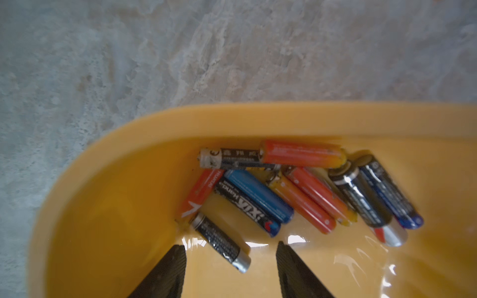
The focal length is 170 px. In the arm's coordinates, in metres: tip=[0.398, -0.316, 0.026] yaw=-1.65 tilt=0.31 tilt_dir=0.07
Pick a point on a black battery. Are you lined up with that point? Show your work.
Black battery: at (219, 239)
Going straight down, the gripper lands at: (233, 242)
Gap right in the picture ≈ -0.008 m
Gap up in the picture ≈ 0.002 m
Picture right, in the arm's axes = (cos(yaw), sin(yaw)) = (cos(-1.65), sin(-1.65)) = (-0.079, -0.997)
Picture up, in the arm's axes = (-sin(yaw), cos(yaw)) = (0.997, -0.079)
Move = gap right * picture right + gap up * picture up = -0.008 * (-0.079, -0.997) + 0.002 * (0.997, -0.079) = (0.003, 0.008) m
New position = tip + move = (0.398, -0.316) + (0.003, 0.008) = (0.401, -0.308) m
Distance to move = sqrt(0.003^2 + 0.008^2) = 0.009 m
Lined up (within 0.02 m)? 0.009 < 0.02, so yes
